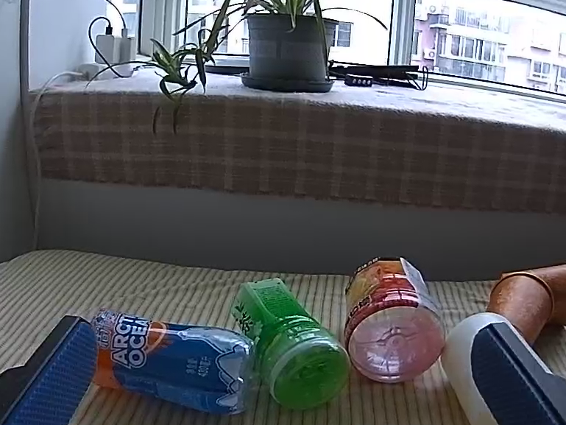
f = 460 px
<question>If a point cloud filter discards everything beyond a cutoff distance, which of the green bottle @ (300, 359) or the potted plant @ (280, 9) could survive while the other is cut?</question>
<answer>the green bottle</answer>
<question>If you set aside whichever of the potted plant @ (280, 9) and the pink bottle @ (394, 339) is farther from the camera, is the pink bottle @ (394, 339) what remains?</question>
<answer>yes</answer>
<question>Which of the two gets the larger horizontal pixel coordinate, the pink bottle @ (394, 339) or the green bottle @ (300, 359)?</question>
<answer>the pink bottle</answer>
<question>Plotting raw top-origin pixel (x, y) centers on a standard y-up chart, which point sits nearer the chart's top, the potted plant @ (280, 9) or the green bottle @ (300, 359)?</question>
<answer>the green bottle</answer>
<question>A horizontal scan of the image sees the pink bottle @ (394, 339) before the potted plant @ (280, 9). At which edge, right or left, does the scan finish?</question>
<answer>left</answer>
